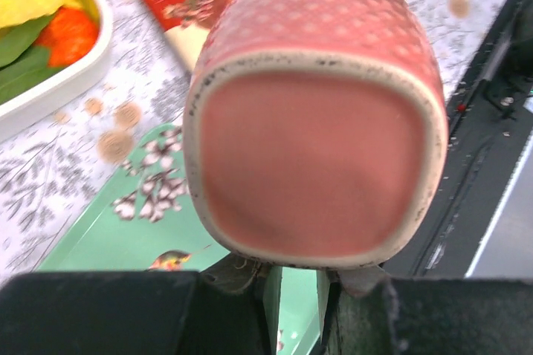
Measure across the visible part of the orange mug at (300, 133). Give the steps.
Real size ≈ 5.9 cm
Edges: (184, 133), (447, 133)
Size in pixels = 447 - 184 = 263 px
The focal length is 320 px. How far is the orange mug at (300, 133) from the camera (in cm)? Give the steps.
Depth = focal length * real size / size in pixels = 320 * 5.9 / 263 = 7.2 cm
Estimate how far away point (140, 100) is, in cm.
39.3
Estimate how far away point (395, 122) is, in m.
0.068
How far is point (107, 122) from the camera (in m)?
0.381
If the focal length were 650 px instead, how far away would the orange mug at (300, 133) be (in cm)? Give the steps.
Depth = focal length * real size / size in pixels = 650 * 5.9 / 263 = 14.6 cm
